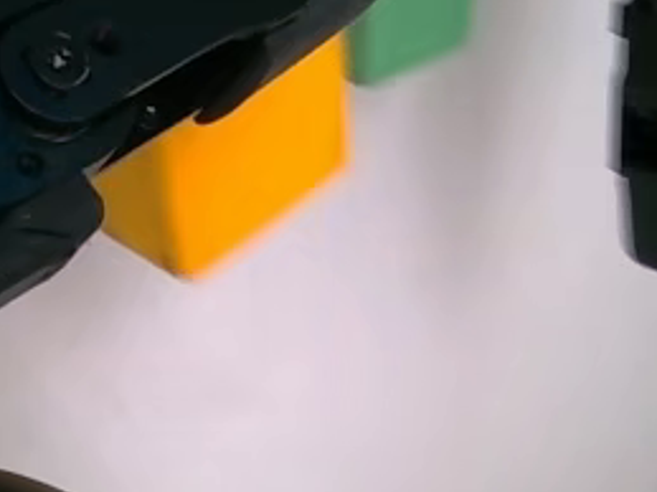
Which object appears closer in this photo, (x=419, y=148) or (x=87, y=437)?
(x=87, y=437)

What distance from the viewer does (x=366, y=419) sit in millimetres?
476

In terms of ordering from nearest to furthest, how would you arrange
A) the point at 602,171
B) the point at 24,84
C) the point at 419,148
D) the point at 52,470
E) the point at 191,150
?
1. the point at 24,84
2. the point at 191,150
3. the point at 52,470
4. the point at 419,148
5. the point at 602,171

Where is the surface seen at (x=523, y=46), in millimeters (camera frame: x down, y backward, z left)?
(-84, -446, -81)

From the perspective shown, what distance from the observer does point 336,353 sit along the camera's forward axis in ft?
1.40

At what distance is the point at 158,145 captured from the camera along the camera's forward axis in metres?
0.17

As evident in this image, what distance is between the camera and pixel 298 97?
0.609 ft

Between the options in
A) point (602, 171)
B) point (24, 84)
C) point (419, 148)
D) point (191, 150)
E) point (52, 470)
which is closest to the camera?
point (24, 84)

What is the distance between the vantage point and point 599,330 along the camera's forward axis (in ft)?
2.20

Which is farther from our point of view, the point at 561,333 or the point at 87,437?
the point at 561,333

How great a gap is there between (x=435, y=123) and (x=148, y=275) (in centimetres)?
15.1

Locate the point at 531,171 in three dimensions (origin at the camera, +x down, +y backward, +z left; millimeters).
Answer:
(-35, -498, -94)

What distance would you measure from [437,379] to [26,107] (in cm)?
44.6

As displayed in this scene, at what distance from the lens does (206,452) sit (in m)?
0.38

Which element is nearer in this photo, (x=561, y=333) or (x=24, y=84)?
(x=24, y=84)

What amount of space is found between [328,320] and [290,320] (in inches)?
1.04

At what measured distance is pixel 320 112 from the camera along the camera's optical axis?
193 mm

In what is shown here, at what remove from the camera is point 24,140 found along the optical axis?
0.281ft

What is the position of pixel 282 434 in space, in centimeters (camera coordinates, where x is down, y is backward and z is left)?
(8.0, -42.2, 2.0)

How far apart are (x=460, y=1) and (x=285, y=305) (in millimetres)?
135

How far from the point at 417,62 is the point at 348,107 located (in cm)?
6.9

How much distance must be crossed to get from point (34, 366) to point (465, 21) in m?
0.17

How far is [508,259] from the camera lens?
520mm
